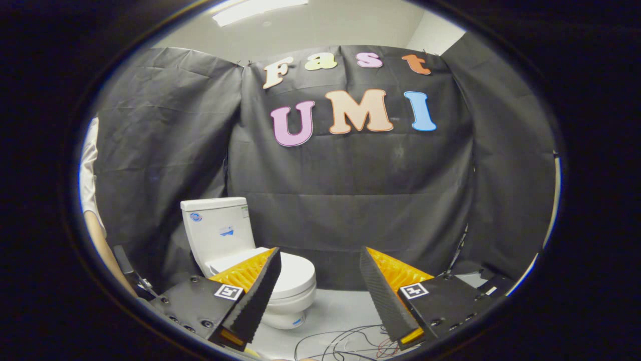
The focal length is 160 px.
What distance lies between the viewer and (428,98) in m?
0.70

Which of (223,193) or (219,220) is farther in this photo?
(223,193)

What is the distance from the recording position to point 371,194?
0.87m

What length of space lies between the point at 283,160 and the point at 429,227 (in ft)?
3.27

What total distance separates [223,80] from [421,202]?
1714mm

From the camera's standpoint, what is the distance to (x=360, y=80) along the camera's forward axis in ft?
2.59

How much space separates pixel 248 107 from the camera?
1.00 meters

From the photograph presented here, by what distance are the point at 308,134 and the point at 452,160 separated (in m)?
0.88

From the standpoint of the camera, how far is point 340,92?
81.8 centimetres

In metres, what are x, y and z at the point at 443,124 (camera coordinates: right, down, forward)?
(0.700, -0.419, 0.704)

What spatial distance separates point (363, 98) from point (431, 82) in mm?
527

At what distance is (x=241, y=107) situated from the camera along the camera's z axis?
99.8 cm

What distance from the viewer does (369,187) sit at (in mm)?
871

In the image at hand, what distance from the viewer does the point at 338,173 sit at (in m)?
0.91

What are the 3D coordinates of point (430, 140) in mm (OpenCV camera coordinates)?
(599, -298, 743)

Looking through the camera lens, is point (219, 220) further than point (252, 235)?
No

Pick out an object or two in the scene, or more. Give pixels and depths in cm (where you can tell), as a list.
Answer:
- long strip light (260, 10)
- white toilet (240, 250): 72.6 cm
- pale floor (345, 311)

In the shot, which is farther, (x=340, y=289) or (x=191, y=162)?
(x=340, y=289)
